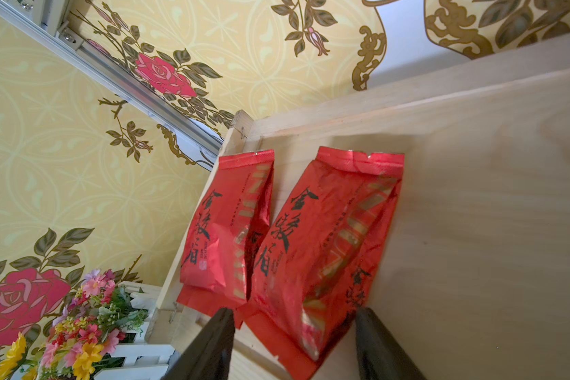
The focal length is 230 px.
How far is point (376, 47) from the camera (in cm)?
26.9
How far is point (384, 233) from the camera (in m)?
0.107
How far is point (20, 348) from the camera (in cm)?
36.8
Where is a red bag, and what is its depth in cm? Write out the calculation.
Position in the image: (318, 256)
Opposite edges: (273, 225), (371, 281)
Size in the image = √((371 - 273)² + (281 - 225)²) = 113 px
Actual size ≈ 5.3 cm
Depth = focal length · actual size / size in the image = 230 · 5.3 / 113 = 10.8 cm
